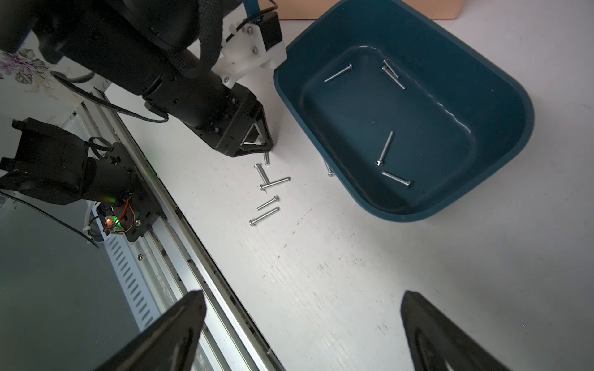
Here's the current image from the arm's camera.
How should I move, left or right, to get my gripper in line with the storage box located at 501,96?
right

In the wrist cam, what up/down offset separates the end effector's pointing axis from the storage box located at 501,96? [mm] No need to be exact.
up: 70

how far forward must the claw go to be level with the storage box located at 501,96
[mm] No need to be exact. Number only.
141

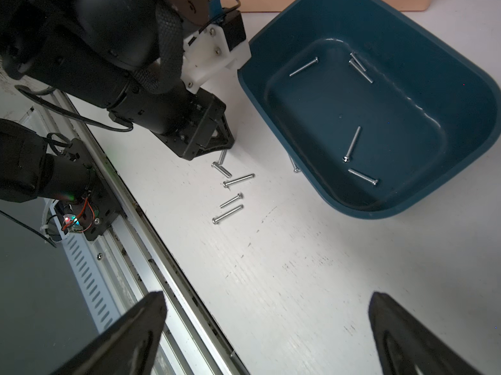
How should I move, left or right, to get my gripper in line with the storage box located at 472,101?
right

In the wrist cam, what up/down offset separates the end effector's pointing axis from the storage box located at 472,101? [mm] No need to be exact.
up: 62

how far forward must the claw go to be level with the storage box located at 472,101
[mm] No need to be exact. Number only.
141

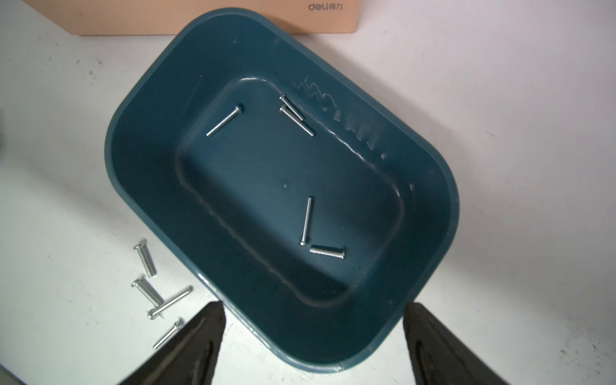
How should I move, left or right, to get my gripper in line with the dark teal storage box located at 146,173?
left

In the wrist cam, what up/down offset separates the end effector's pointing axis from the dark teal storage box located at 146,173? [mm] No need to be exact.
up: 18

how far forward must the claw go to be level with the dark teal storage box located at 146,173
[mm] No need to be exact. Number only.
106

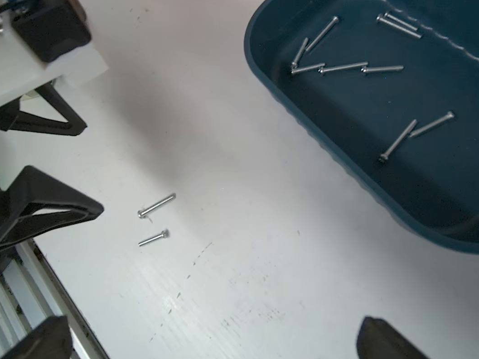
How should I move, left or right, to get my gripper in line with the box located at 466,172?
right

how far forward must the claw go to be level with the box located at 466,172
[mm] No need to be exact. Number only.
149

